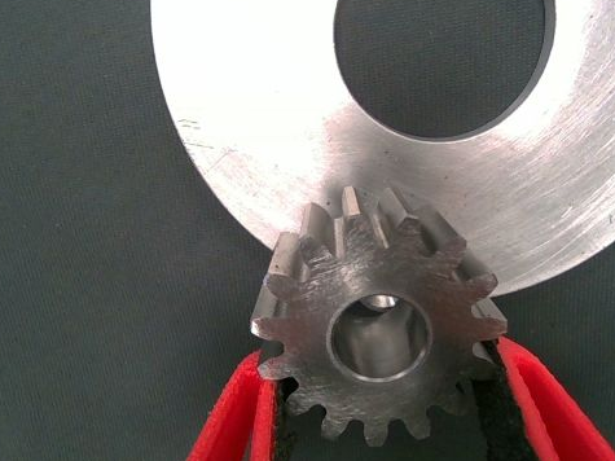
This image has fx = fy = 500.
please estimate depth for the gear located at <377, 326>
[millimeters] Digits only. 91
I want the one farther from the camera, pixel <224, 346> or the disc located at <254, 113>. pixel <224, 346>
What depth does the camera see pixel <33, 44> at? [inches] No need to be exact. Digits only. 5
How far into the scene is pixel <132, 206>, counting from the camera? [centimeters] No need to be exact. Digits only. 14
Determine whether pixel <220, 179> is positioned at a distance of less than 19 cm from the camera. yep
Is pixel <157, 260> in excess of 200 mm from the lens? nope
